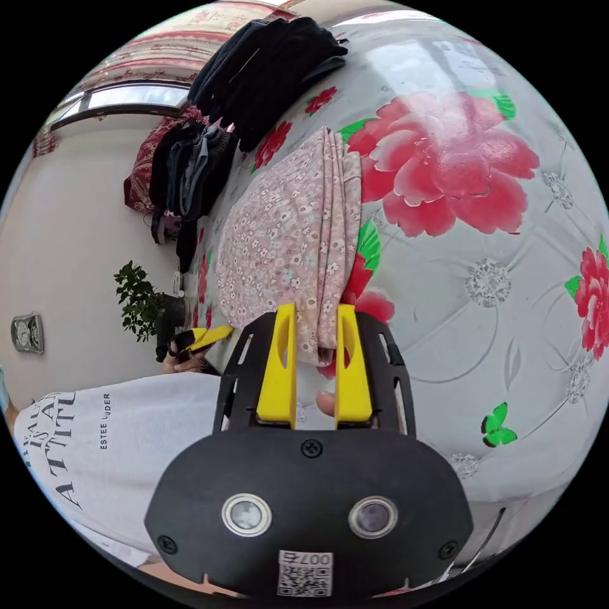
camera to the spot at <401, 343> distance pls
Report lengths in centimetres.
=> The distance between the lens and the spot at <401, 343> is 13.2 centimetres.
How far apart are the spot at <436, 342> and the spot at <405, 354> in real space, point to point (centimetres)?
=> distance from the spot at <436, 342> to the spot at <405, 354> is roughly 2.7 centimetres
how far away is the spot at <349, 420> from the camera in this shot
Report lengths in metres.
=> The camera sees the spot at <349, 420> at a depth of 0.057 metres.
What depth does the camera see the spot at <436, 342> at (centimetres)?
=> The z-distance from the camera to the spot at <436, 342> is 11.1 centimetres.
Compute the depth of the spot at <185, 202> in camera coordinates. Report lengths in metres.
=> Looking through the camera, the spot at <185, 202> is about 0.527 metres away.
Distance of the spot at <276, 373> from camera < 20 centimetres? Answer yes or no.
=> Yes.
